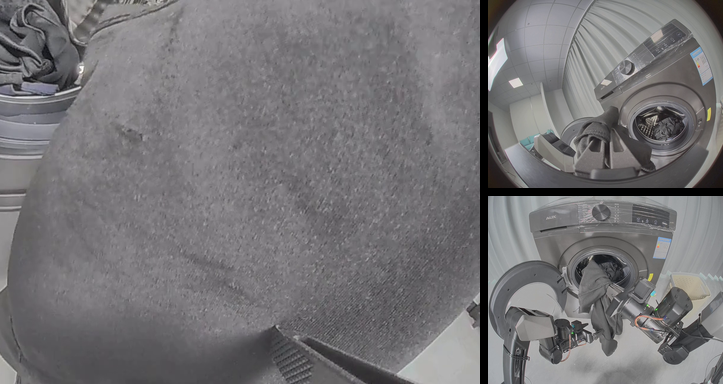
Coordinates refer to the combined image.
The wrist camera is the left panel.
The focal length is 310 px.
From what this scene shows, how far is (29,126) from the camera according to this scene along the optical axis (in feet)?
0.716

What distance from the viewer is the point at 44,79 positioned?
0.935 ft

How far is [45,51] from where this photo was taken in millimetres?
283

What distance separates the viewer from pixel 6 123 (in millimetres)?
200

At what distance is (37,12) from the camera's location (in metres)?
0.271

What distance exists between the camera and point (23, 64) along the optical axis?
0.818 feet
